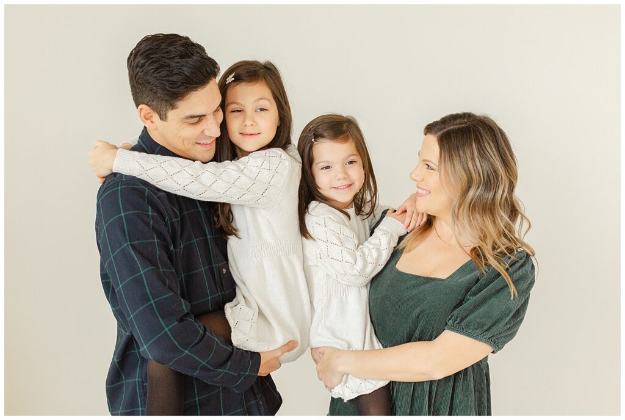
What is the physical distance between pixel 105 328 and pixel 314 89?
5.96 ft

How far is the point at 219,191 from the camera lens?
6.68 feet

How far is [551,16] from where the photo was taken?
11.2 ft

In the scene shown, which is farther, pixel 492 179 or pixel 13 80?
pixel 13 80

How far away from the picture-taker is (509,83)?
3.44 meters

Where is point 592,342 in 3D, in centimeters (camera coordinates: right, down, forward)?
(159, 75, 362)

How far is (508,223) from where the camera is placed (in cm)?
211

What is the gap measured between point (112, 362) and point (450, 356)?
1.11 metres

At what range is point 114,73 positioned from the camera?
3.42 m

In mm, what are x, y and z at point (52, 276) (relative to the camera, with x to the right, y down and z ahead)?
(-1456, 375, 3582)

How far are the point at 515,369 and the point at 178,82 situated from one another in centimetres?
266

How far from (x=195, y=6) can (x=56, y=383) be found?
7.52ft

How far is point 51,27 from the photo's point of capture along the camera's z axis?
3365 mm

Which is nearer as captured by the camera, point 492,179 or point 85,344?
point 492,179

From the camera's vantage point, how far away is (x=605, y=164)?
3453 millimetres

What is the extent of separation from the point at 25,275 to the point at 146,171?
6.53 feet

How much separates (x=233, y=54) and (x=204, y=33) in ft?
0.61

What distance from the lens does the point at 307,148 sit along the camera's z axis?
92.8 inches

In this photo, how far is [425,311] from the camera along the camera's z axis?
2.11 metres

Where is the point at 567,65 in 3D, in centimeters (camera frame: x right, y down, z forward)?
(136, -77, 341)

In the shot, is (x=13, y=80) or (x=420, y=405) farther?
(x=13, y=80)
